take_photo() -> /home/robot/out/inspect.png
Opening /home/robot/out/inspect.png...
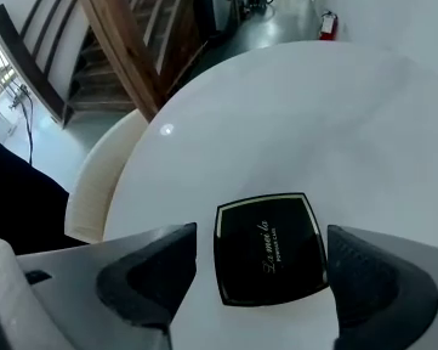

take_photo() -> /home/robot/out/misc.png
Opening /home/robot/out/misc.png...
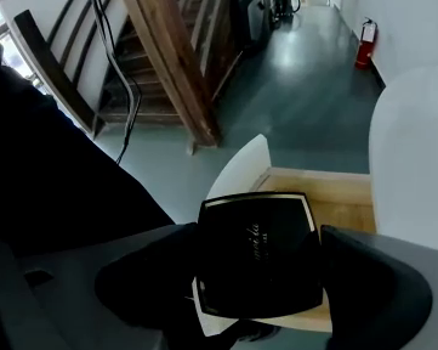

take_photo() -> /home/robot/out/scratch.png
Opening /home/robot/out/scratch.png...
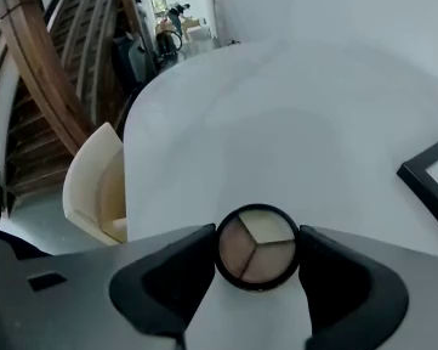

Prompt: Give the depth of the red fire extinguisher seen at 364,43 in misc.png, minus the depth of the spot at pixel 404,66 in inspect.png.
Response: 83.1 cm

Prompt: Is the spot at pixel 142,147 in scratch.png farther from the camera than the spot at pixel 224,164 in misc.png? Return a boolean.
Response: false

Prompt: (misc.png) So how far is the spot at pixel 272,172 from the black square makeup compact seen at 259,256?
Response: around 21.3 cm

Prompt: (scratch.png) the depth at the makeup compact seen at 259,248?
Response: around 9.7 cm

